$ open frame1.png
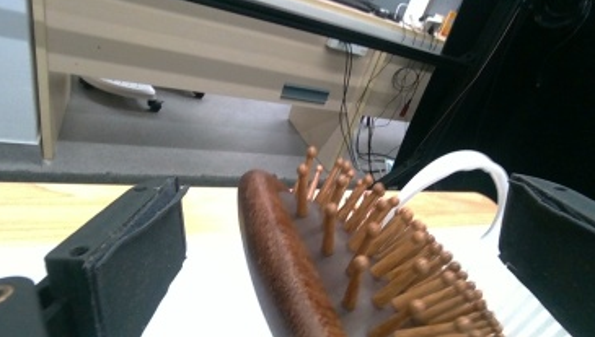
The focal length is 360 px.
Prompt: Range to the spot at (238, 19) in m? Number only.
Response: 1.18

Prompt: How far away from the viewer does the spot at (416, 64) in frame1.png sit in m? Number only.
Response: 1.53

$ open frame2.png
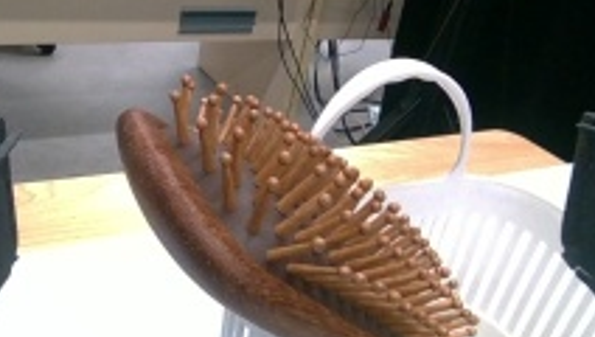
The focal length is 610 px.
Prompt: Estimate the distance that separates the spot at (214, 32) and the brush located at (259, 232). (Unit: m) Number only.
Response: 1.44

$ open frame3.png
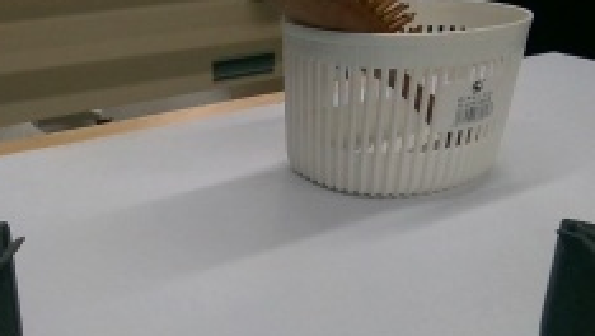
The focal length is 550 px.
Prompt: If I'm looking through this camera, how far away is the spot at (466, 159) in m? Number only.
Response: 0.36

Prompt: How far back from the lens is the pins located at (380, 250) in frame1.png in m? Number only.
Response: 0.07

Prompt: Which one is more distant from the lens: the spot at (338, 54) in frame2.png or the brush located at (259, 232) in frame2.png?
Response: spot at (338, 54) in frame2.png

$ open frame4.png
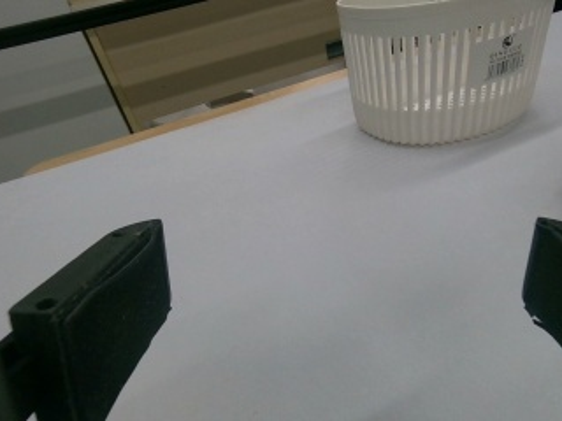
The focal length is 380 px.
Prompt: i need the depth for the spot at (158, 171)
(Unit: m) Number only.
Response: 0.35

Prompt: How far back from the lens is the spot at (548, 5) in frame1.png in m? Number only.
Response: 1.15

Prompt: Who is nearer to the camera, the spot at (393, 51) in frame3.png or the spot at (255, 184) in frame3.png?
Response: spot at (393, 51) in frame3.png

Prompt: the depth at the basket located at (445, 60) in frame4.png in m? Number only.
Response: 0.24

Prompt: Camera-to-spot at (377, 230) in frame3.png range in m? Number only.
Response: 0.32

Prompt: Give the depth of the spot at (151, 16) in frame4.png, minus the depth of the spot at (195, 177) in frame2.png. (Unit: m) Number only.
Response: 1.10

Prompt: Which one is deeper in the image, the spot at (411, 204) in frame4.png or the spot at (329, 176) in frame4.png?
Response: spot at (329, 176) in frame4.png

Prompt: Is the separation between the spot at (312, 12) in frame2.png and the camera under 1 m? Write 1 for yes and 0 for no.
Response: 0

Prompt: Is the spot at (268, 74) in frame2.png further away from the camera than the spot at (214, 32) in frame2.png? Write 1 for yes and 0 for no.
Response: 1

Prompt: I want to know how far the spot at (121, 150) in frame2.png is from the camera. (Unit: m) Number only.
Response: 0.15

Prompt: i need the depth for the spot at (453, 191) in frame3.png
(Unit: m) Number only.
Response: 0.37

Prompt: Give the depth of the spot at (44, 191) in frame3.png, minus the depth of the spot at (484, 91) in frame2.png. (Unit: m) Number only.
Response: -1.19

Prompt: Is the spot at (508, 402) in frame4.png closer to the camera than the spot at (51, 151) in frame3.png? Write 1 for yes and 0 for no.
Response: 1

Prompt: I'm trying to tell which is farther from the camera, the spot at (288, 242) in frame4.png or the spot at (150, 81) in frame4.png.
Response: spot at (150, 81) in frame4.png

